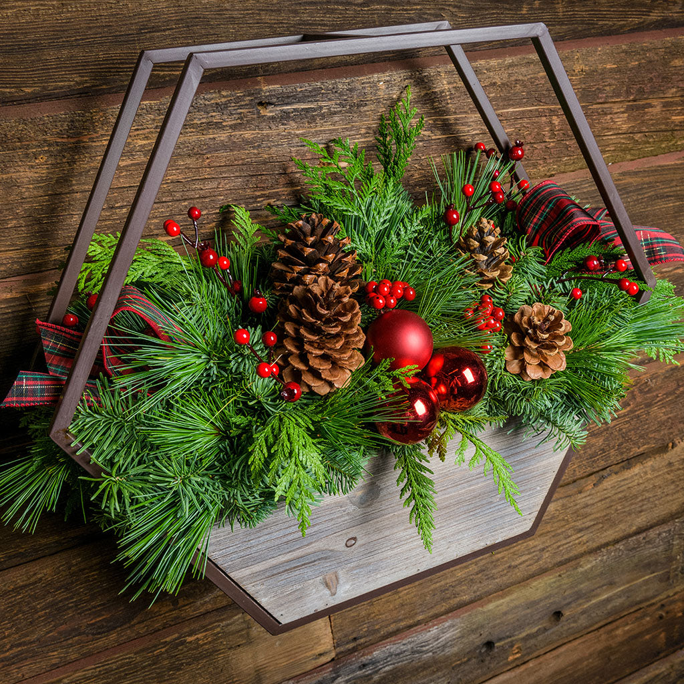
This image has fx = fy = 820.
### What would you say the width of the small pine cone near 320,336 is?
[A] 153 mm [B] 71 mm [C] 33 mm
B

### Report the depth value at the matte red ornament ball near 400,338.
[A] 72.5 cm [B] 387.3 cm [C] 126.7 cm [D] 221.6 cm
A

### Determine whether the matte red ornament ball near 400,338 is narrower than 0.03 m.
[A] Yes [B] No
B

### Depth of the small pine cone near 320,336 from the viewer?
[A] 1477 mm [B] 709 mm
B

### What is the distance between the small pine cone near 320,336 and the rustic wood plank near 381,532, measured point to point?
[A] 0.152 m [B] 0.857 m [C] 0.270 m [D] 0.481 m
C

